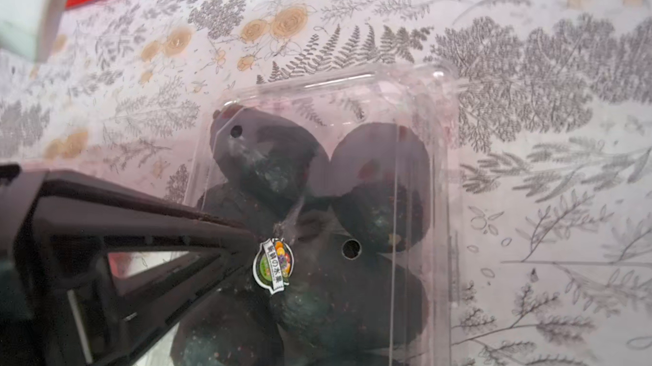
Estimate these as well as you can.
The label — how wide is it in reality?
The width across the label works out to 0.019 m.
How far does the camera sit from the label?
The depth at the label is 0.150 m.
